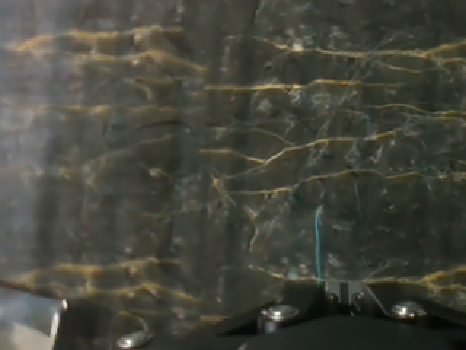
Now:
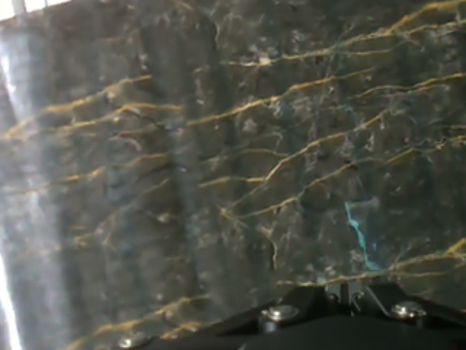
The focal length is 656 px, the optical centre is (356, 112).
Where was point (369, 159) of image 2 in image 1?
[371, 170]
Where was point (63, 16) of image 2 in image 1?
out of view
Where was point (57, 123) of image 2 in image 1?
[75, 49]
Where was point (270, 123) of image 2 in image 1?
[285, 109]
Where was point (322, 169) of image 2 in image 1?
[323, 168]
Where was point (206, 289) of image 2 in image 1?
[176, 254]
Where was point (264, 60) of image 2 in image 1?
[297, 47]
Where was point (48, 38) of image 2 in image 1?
out of view
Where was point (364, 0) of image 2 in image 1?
[410, 18]
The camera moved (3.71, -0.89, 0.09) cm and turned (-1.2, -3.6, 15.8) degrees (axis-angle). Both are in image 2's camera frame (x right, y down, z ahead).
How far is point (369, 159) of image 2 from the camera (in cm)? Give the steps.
In image 1: (371, 170)
Lens distortion: small
With the camera's turn undone = (371, 170) rotated by (1.2, 3.6, -15.8) degrees = (425, 145)
Shift in x = 425 − 369 = 56 px
Pixels from centre = 425 − 356 = 69 px
Depth = (focal length × move right − pixels from centre × move ahead) ÷ shift = (656 × 3.71 − 69 × 0.09) ÷ 56 = (2433.76 − 6.21) ÷ 56 = 2427.55 ÷ 56 = 43.3 cm
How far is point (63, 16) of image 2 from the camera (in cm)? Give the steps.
In image 1: out of view, so can't triangulate
Depth ≈ 43.6 cm
